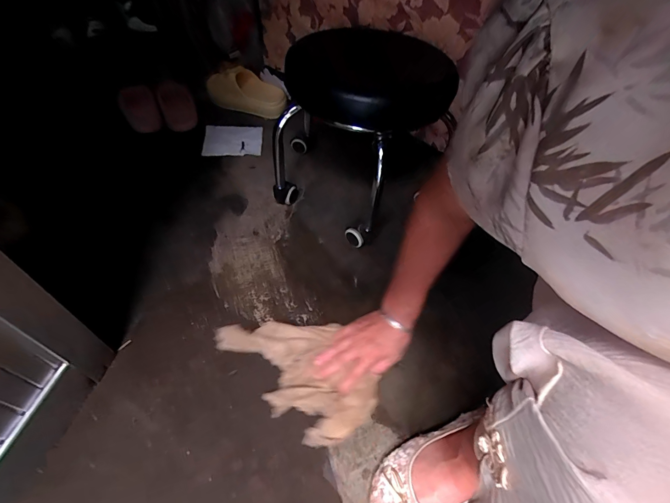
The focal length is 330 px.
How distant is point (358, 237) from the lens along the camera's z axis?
68.8 cm

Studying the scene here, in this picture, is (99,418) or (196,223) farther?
(196,223)

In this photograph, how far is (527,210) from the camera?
0.568 feet

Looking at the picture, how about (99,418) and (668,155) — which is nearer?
(668,155)

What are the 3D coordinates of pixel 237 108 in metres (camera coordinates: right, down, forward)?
(-0.293, -0.431, 1.010)

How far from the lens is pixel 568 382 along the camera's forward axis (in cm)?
17.5

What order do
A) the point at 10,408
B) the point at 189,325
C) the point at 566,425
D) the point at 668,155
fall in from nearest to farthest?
the point at 668,155
the point at 566,425
the point at 10,408
the point at 189,325

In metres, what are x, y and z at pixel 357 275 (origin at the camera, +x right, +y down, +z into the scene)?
(0.047, 0.049, 0.695)

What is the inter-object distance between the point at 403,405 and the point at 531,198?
459 millimetres

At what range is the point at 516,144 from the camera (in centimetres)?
18.2

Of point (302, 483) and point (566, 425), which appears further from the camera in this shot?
point (302, 483)

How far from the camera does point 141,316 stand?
590 mm

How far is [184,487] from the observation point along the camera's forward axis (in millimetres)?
439

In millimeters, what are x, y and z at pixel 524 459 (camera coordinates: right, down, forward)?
(101, 110, 178)

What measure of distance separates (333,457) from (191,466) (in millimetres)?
194

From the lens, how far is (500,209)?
0.19 m

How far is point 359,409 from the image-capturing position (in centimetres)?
49.2

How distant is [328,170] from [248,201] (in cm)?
23.0

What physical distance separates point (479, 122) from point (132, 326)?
0.61 meters

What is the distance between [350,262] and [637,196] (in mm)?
587

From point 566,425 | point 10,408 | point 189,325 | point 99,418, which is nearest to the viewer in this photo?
point 566,425

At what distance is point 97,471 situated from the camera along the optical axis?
1.456 ft

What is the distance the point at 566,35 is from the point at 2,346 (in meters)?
0.56
